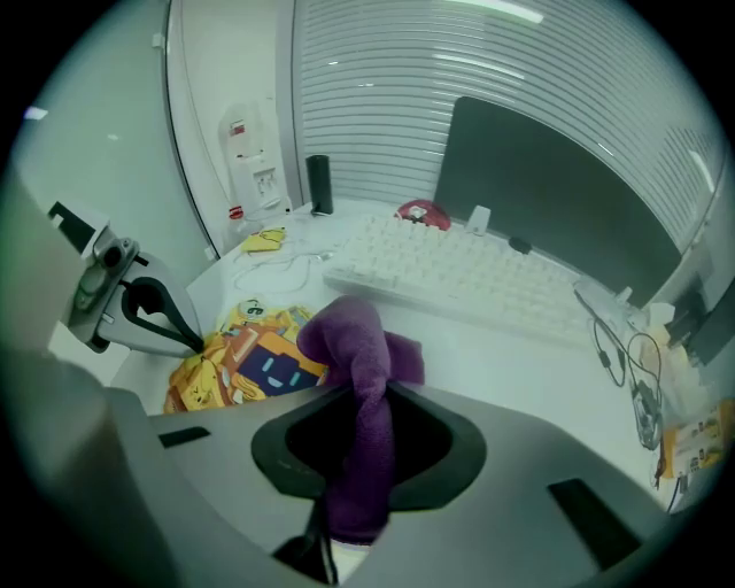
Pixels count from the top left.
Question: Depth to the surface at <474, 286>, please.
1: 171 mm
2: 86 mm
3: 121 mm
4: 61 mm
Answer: 1

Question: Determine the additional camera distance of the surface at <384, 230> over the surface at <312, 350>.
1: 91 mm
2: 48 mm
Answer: 1

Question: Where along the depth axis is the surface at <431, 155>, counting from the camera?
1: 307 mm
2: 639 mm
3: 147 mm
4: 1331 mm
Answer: 1

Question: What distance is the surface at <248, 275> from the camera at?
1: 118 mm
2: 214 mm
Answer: 2

